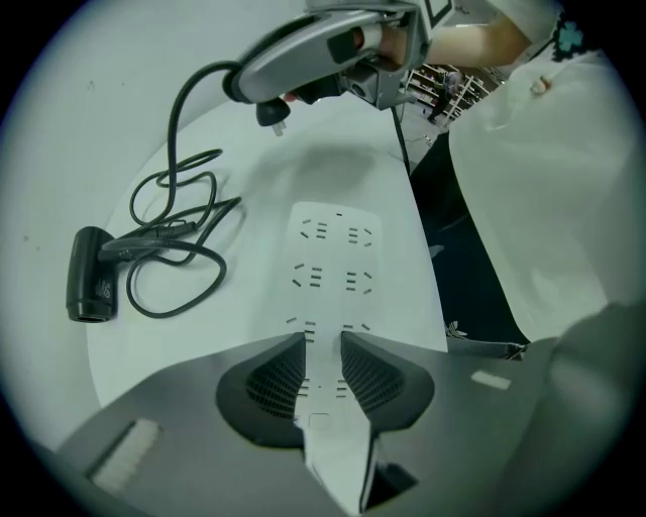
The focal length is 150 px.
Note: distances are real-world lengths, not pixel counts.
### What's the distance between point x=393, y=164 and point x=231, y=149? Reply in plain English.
A straight line from point x=393, y=164 to point x=231, y=149 would be 0.264 m long.

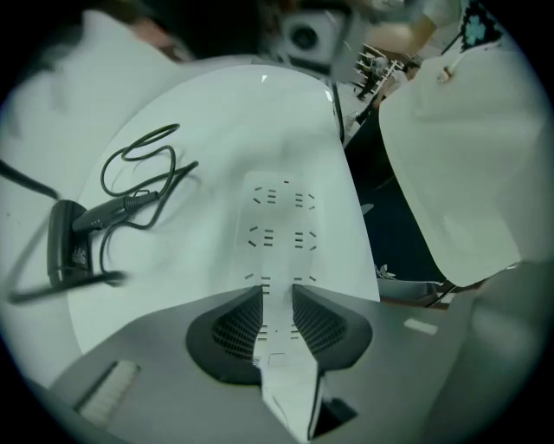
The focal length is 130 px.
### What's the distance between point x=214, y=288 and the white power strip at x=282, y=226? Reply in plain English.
A straight line from point x=214, y=288 to the white power strip at x=282, y=226 would be 0.096 m long.

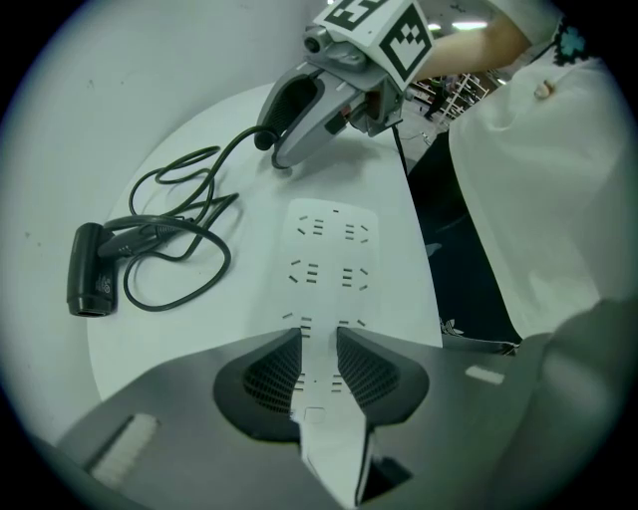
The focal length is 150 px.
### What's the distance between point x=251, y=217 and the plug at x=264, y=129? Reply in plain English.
A straight line from point x=251, y=217 to the plug at x=264, y=129 would be 0.095 m long.

